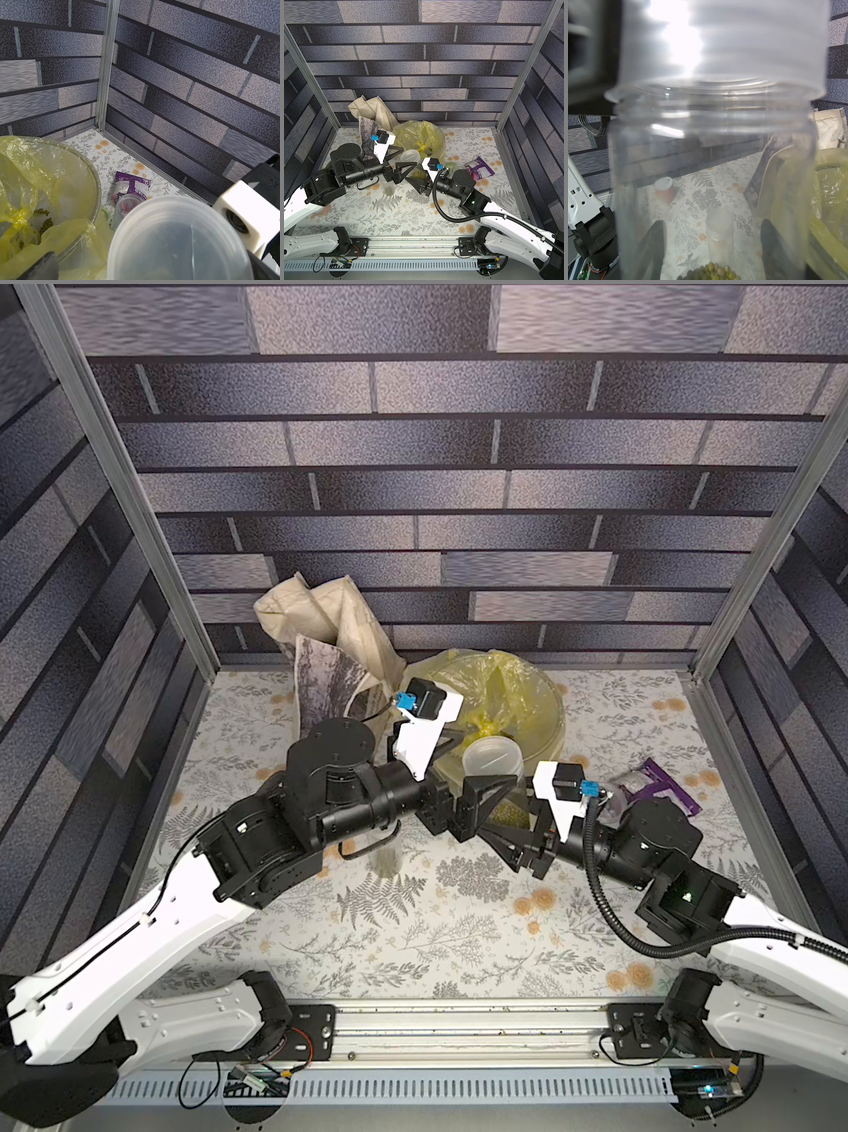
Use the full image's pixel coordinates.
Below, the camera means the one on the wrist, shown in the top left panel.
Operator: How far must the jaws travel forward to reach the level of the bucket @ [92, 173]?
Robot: 21 cm.
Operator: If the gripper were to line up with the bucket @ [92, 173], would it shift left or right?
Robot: Left.
